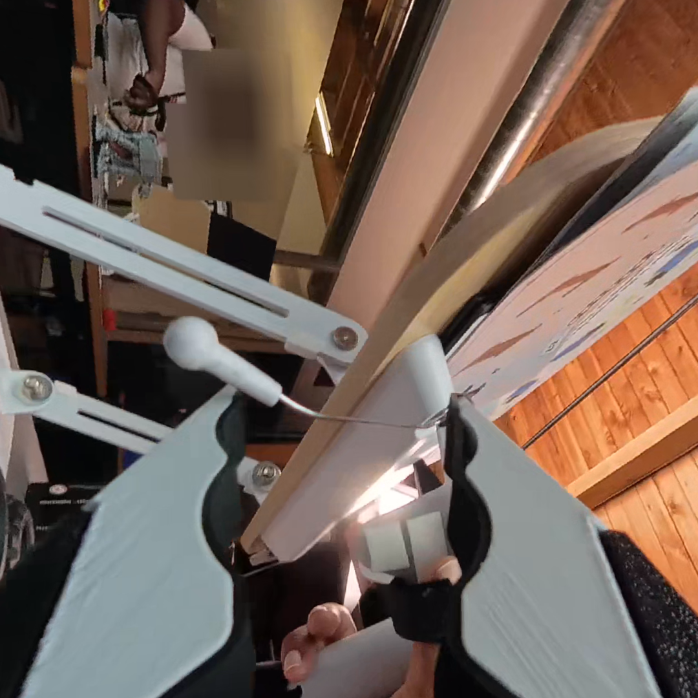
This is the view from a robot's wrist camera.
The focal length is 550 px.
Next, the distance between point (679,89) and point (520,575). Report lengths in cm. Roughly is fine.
387cm
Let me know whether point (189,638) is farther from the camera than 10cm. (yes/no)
No
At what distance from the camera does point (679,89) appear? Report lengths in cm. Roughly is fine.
326cm
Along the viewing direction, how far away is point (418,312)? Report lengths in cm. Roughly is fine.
16cm
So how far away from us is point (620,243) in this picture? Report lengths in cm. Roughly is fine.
19cm
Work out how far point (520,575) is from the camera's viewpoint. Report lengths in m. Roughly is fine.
0.08m
